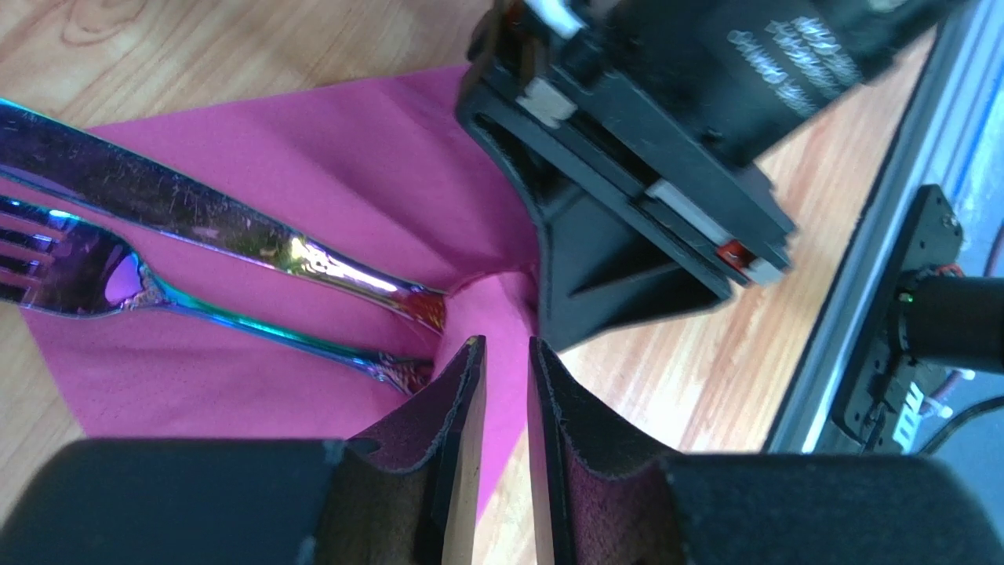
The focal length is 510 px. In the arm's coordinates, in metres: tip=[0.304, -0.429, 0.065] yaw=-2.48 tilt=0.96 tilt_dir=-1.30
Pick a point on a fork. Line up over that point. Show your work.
Fork: pixel (83, 265)
Spot straight below the gripper: (441, 334)
Offset right in the picture ~ -0.108 m
Offset up in the picture ~ 0.024 m
Picture right, in the arm's axes = (cos(yaw), sin(yaw)) = (cos(-2.48), sin(-2.48)) = (-0.789, -0.614)
Picture up, in the arm's axes = (-sin(yaw), cos(yaw)) = (0.614, -0.789)
Move = offset right * picture right + offset up * picture up = -0.108 * (-0.789, -0.614) + 0.024 * (0.614, -0.789) = (0.100, 0.047) m
Goal = tip + move = (0.304, -0.429) + (0.100, 0.047) = (0.404, -0.382) m
Length of the move = sqrt(0.100**2 + 0.047**2) = 0.110 m
Lined up already (within 0.02 m)? 0.110 >= 0.02, so no
